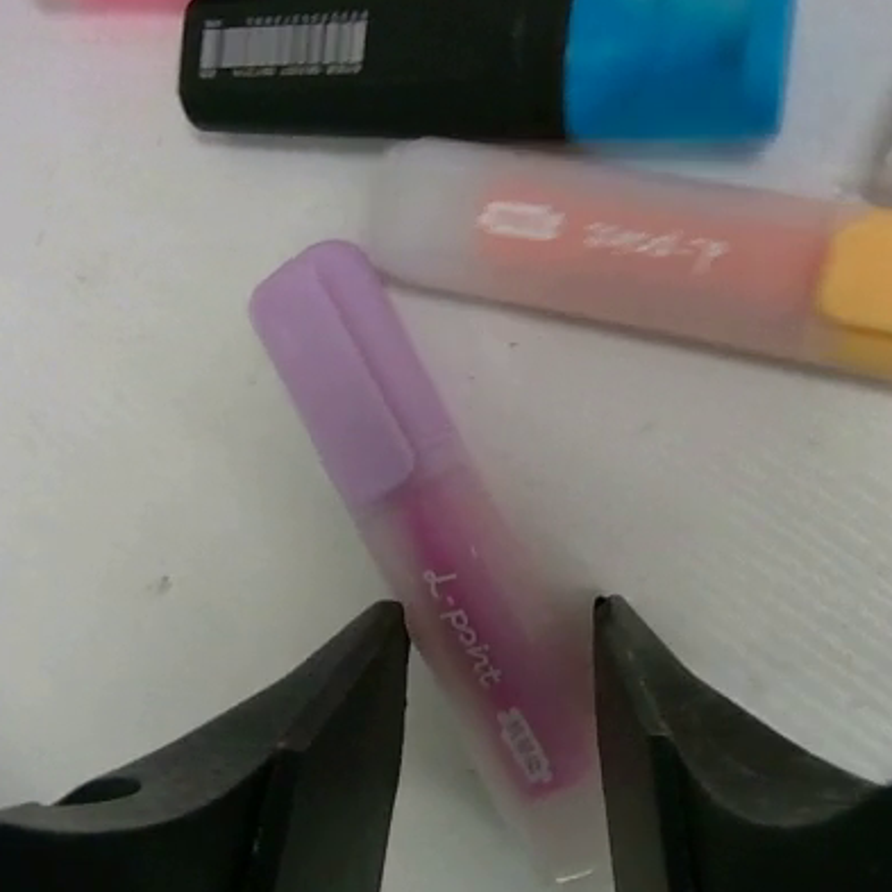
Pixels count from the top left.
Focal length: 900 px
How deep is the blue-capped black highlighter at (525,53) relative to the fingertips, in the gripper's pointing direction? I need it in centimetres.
Approx. 5.8 cm.
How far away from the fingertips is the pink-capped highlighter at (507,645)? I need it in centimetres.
The fingertips are 0.4 cm from the pink-capped highlighter at (507,645).
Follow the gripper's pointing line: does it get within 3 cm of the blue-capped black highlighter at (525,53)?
No.
